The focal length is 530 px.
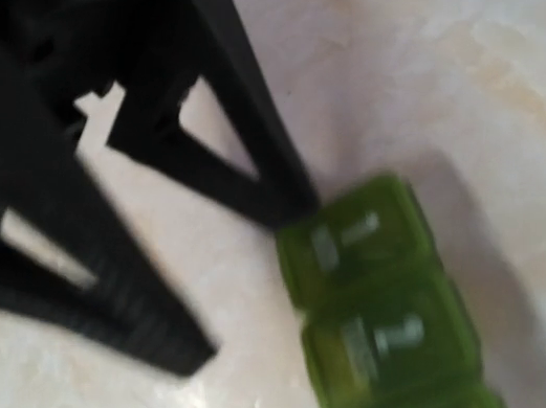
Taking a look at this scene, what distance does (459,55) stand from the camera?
179mm

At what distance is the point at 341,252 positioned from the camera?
5.47 inches

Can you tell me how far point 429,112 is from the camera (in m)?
0.18

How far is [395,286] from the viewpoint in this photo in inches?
4.99

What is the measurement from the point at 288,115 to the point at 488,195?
84 mm

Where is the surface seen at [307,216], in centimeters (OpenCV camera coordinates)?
(1.0, 0.3, 15.2)

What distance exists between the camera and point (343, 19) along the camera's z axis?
21.4 centimetres

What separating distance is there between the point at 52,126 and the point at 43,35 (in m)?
0.03

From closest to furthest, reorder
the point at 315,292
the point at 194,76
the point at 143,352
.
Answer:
the point at 143,352 < the point at 315,292 < the point at 194,76

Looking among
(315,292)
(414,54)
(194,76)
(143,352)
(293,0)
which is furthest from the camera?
(293,0)

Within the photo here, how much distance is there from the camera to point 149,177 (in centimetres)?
22.8

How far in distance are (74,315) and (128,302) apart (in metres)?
0.02

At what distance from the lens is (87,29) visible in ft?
0.40

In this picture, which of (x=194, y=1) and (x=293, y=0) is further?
(x=293, y=0)

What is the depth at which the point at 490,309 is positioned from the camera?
140 millimetres

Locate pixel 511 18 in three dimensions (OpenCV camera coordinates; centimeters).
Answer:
(8.5, -6.6, 17.5)

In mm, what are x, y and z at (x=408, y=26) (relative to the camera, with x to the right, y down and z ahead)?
(52, -68, 196)

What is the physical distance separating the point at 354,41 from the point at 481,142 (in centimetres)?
7.1

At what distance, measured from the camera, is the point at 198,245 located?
0.20 m

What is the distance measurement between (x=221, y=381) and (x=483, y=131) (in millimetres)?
117

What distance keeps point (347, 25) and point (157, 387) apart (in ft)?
0.52

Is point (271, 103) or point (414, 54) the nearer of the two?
point (271, 103)

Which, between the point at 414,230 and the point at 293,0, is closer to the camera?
the point at 414,230
